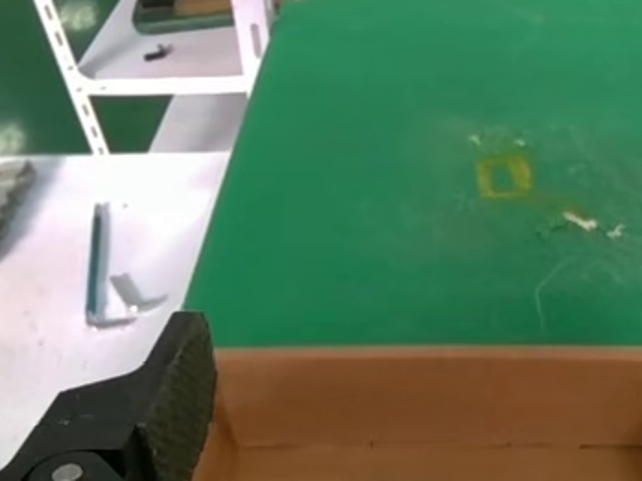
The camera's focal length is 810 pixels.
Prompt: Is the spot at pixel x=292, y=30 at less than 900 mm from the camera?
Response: Yes.

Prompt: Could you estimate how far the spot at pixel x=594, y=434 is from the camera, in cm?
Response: Estimated at 30.7 cm.

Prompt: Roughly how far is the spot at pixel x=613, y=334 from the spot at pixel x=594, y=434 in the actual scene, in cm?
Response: About 6.5 cm.

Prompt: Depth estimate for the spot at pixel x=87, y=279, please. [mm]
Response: About 601 mm from the camera.

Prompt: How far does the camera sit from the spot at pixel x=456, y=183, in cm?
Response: Maybe 45.0 cm.

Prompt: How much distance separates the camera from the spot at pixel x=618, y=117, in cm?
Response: Roughly 48.0 cm from the viewpoint.

